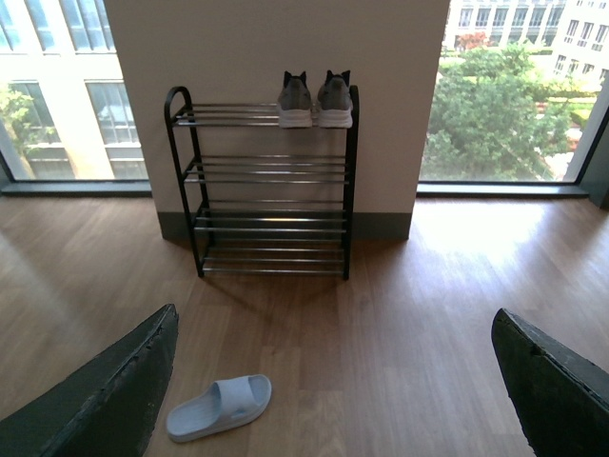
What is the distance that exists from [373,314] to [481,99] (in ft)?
3.379

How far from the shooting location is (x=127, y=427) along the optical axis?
0.076 meters

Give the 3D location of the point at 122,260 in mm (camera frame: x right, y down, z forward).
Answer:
(-618, 92, 1279)

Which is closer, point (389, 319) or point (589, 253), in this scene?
point (389, 319)

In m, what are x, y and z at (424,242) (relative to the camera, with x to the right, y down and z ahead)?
(0.432, 0.033, 1.361)

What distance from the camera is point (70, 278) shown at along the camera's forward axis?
1197mm

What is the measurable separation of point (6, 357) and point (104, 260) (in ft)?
1.355

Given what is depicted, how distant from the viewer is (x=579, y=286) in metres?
1.169

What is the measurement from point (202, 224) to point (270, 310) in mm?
452

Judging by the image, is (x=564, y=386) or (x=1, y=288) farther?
(x=1, y=288)

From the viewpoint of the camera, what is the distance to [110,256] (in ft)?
4.251

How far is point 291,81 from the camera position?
948 mm

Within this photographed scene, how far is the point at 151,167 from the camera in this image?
1227 mm

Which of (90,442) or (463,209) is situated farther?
(463,209)

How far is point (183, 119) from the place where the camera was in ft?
3.597

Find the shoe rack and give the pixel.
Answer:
(271,175)

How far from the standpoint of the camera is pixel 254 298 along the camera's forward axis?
1.110m

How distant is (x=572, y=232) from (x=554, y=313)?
0.520 metres
